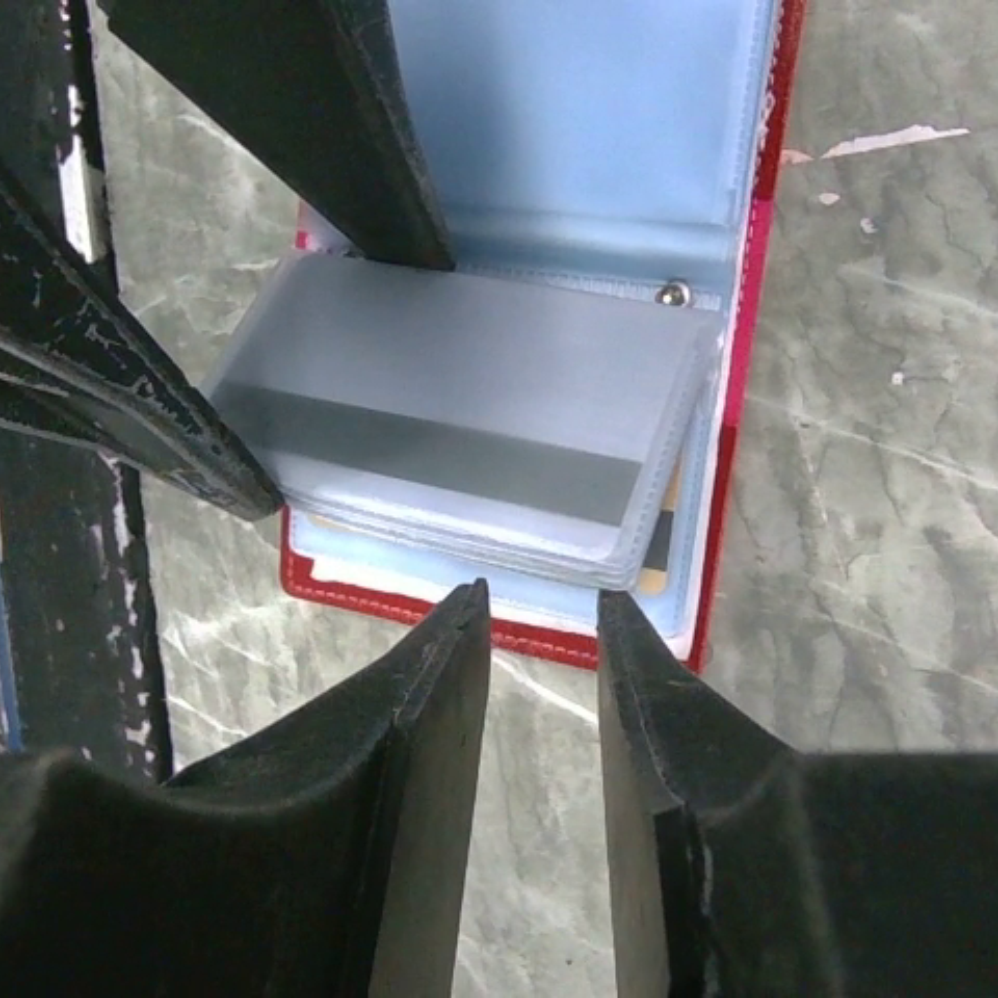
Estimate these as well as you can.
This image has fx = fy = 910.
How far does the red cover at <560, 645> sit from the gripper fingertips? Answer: Close to 4.8 centimeters.
